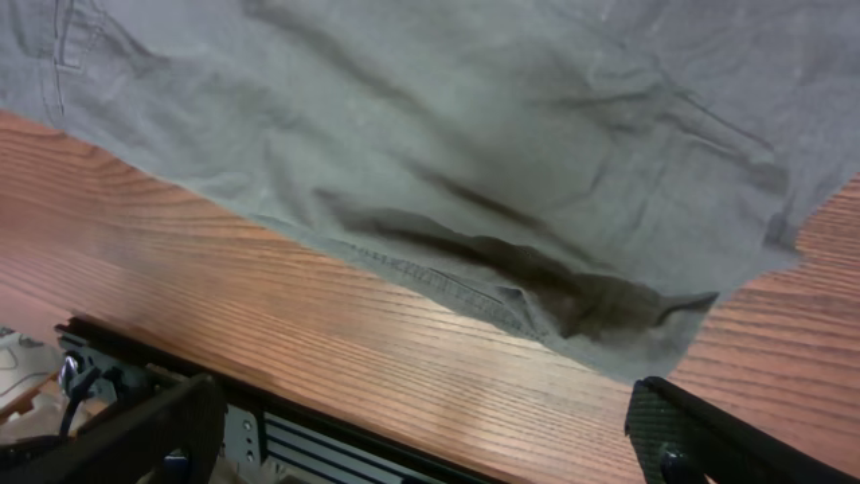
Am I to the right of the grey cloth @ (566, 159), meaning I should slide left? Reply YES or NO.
NO
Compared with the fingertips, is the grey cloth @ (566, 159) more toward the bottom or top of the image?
top
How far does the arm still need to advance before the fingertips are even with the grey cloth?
15.4 cm
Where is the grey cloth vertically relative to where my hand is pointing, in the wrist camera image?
up by 1.5 cm
